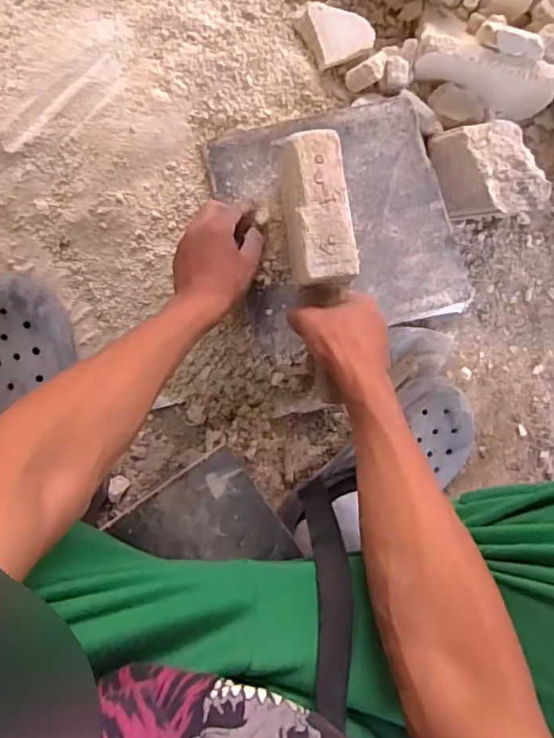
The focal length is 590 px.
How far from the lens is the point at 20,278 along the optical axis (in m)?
0.576

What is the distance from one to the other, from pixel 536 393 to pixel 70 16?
69.7 cm

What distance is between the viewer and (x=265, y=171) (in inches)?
24.43

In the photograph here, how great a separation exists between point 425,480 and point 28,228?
46.3 centimetres

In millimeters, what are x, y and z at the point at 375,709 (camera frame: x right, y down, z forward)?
(67, 223, 418)

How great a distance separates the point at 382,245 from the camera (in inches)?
25.33

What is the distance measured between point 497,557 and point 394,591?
3.68 inches

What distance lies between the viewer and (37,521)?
333mm

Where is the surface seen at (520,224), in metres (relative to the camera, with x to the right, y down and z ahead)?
(0.313, -0.192, 0.745)

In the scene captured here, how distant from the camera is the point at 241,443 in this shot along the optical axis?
71.3 cm

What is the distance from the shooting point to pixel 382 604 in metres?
0.398

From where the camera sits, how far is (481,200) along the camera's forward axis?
0.659 m

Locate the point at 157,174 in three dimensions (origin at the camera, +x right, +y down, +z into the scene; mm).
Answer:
(-127, -215, 622)

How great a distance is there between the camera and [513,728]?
1.059 ft

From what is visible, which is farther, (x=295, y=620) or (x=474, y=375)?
(x=474, y=375)

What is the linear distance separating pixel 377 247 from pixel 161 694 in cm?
46.6

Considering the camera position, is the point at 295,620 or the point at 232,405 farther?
the point at 232,405

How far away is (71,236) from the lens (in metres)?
0.619

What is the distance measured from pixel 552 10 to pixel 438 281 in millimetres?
382

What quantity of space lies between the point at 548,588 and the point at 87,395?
32.2cm
